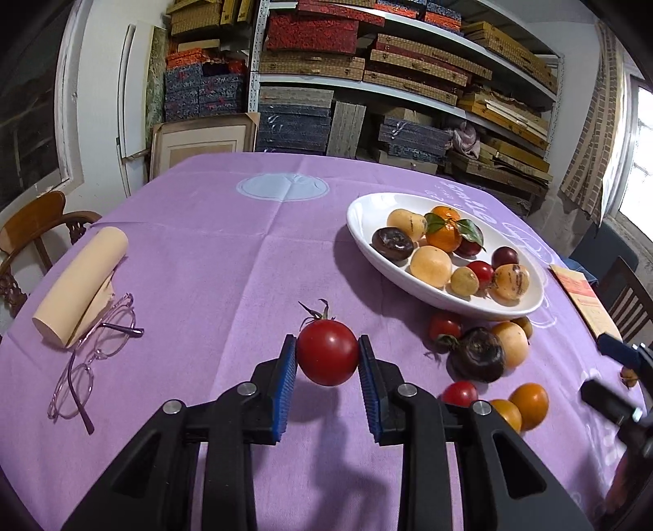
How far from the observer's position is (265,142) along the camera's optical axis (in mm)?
1218

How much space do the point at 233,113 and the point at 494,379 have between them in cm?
155.9

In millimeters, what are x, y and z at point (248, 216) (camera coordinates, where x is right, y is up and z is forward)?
(-110, 86, 324)

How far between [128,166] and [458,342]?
162.0cm

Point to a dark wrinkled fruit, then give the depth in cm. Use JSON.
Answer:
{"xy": [478, 360], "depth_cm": 15.5}

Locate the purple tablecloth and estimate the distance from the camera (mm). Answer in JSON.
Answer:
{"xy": [196, 262], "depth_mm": 237}

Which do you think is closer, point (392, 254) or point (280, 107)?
point (392, 254)

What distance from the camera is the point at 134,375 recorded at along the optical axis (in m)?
0.132

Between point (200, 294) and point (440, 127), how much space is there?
166.9 centimetres

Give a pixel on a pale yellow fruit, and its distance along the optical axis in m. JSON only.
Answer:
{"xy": [510, 343], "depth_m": 0.163}

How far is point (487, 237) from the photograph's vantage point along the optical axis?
32.5 centimetres

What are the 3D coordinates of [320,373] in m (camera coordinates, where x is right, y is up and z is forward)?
(-0.003, -0.042, 0.107)

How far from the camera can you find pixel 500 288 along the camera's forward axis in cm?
21.6

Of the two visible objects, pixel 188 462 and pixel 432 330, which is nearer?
pixel 188 462

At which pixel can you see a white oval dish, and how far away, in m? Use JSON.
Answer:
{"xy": [363, 213], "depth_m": 0.298}

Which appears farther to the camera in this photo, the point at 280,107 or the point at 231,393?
the point at 280,107

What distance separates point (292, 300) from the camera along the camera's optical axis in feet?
0.700

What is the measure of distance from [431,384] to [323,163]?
564 mm

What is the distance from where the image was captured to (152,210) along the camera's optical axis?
317 mm

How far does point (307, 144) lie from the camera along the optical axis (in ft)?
4.068

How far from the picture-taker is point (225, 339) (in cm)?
17.3

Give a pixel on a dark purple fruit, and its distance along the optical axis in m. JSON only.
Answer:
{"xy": [392, 244], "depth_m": 0.239}

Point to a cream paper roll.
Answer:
(81,282)
